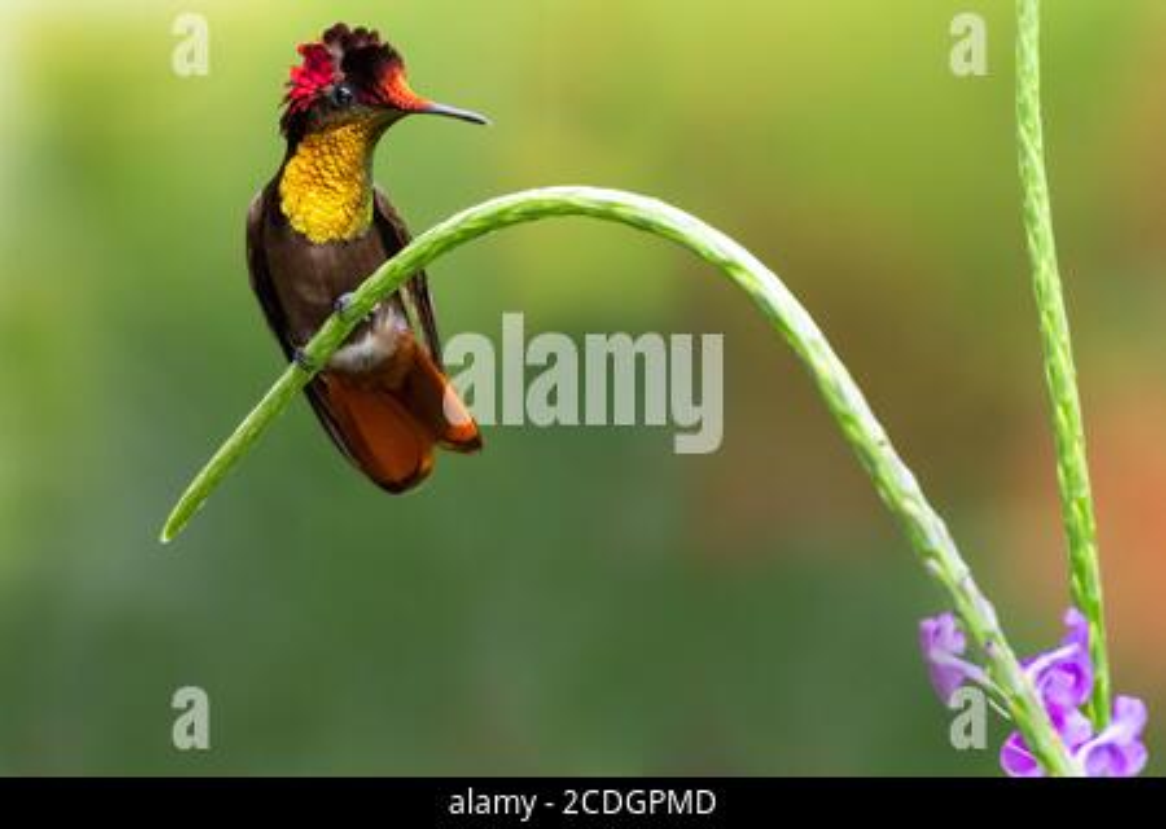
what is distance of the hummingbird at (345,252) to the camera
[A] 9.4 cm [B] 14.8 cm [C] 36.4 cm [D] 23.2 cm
C
